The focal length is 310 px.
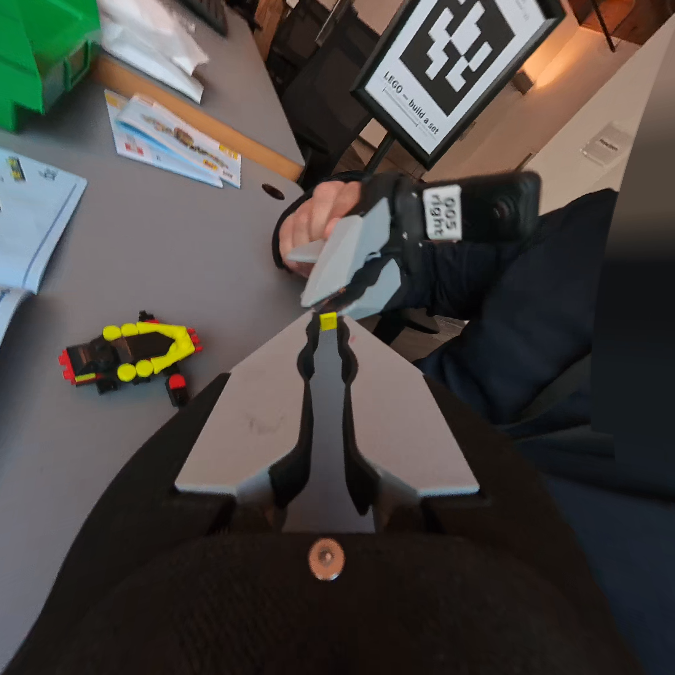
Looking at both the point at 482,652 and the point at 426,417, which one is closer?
the point at 482,652

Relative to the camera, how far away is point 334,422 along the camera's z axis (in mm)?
234

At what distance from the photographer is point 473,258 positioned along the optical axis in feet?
1.401

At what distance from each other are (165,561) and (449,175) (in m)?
5.563

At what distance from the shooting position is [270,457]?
6.9 cm

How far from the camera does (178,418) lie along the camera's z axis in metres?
0.078

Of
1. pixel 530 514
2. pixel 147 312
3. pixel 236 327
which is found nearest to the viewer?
pixel 530 514

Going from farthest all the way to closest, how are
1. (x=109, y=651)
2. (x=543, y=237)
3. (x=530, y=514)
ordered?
1. (x=543, y=237)
2. (x=530, y=514)
3. (x=109, y=651)

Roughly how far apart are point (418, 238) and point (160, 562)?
257 millimetres

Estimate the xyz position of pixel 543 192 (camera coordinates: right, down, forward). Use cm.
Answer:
(167.7, -118.4, 258.5)

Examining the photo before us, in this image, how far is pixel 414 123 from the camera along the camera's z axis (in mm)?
661

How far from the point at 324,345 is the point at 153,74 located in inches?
15.87

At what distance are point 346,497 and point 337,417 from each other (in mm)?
58

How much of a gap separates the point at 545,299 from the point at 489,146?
5296 millimetres

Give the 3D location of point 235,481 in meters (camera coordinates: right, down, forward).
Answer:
(-0.022, 0.031, 0.064)

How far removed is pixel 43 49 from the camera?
240 millimetres

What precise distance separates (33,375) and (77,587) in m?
0.146

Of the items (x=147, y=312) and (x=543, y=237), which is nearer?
(x=147, y=312)

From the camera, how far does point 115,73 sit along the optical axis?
359mm

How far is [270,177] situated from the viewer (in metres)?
0.467

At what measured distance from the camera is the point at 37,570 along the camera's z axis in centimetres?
10.9

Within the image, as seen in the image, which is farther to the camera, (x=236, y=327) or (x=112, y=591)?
(x=236, y=327)

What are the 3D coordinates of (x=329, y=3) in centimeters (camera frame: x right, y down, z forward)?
(-12.9, -504.1, 475.9)
